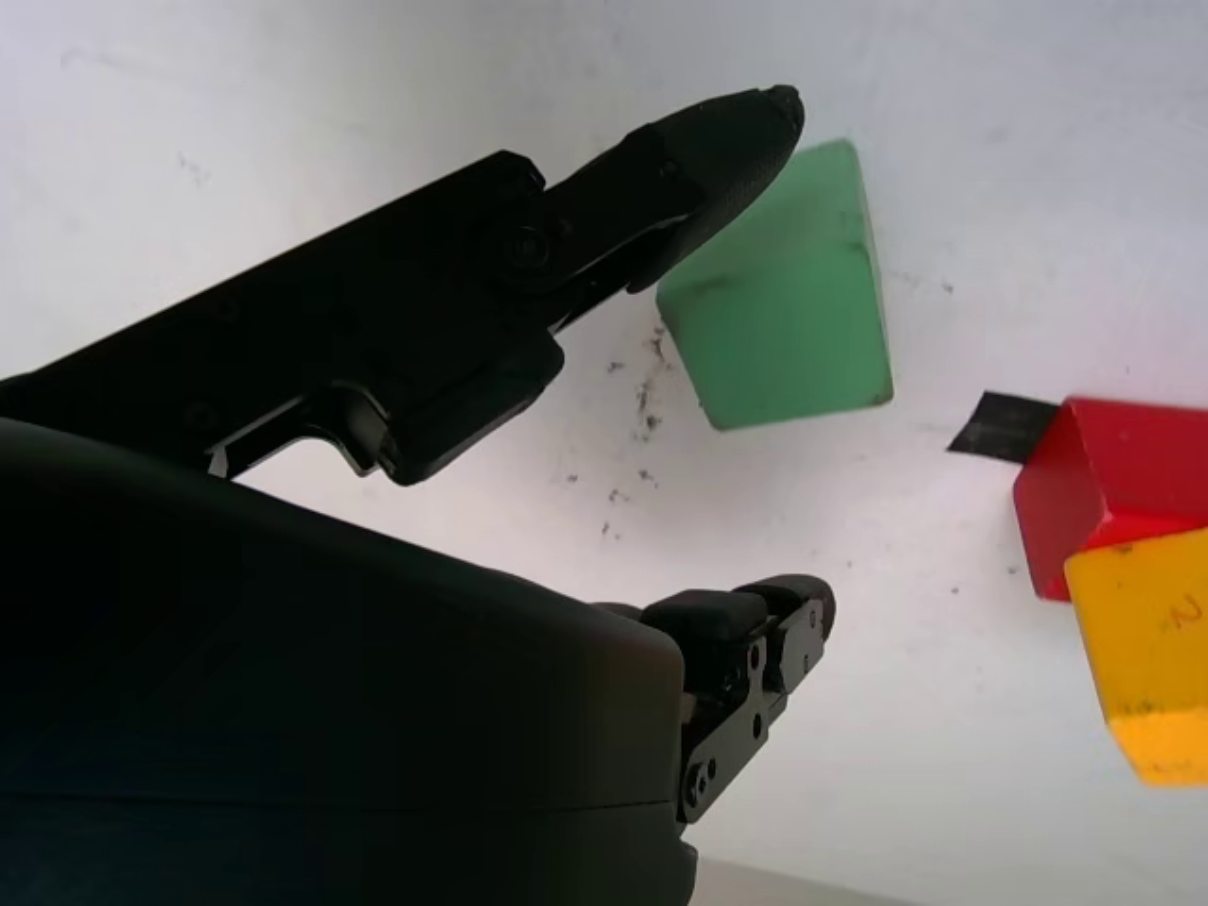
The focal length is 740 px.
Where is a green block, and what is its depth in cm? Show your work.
Position in the image: (774, 319)
Endpoints: (660, 306), (874, 270)
Span in the image = √((874 − 660)² + (306 − 270)²) = 217 px
Real span ≈ 4.7 cm
Depth = focal length × real span / span in the image = 740 × 4.7 / 217 = 16.0 cm
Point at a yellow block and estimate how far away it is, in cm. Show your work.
Position in the image: (1139, 593)
Endpoints: (1136, 542), (1136, 771)
Span in the image = 771 − 542 = 229 px
Real span ≈ 5.9 cm
Depth = focal length × real span / span in the image = 740 × 5.9 / 229 = 19.1 cm
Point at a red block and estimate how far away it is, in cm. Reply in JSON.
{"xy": [1118, 470], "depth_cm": 20.5}
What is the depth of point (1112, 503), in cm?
19.8
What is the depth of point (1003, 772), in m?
0.431
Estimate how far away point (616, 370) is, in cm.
25.6
